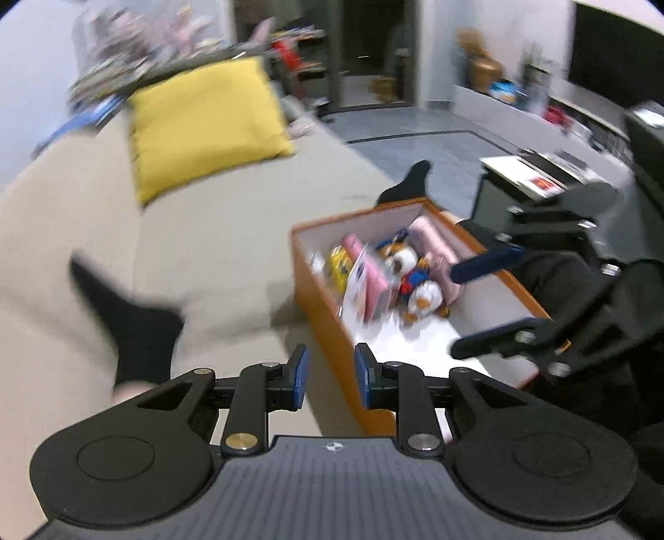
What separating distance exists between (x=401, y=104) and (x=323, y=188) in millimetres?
2429

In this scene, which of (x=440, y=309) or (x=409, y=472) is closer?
(x=409, y=472)

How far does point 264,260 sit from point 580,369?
468mm

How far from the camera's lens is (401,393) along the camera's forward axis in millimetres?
82

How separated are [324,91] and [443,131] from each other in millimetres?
988

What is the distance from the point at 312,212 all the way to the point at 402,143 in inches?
60.23

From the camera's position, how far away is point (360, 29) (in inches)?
105.39

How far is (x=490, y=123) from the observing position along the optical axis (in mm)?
2032

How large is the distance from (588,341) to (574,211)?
0.273 feet

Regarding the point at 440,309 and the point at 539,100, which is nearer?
the point at 440,309

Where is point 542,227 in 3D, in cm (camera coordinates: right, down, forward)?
(12.9, -3.2, 15.7)

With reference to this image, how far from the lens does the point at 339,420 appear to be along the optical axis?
0.325 meters

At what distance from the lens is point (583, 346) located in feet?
0.330

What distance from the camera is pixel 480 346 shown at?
5.69 inches

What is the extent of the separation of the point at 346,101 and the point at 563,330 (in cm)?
292.9

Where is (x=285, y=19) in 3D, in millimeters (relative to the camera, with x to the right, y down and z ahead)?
(-452, -2455, 2124)

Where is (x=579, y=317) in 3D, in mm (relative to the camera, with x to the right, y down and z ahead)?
(114, 17, 108)

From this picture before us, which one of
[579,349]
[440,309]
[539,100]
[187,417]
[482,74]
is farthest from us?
[482,74]

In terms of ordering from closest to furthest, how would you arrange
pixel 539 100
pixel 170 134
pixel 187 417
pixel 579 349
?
pixel 187 417 < pixel 579 349 < pixel 170 134 < pixel 539 100

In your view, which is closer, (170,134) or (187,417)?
(187,417)

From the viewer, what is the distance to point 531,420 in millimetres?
58

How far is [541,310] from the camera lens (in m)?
0.282

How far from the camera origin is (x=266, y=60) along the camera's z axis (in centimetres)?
132.6
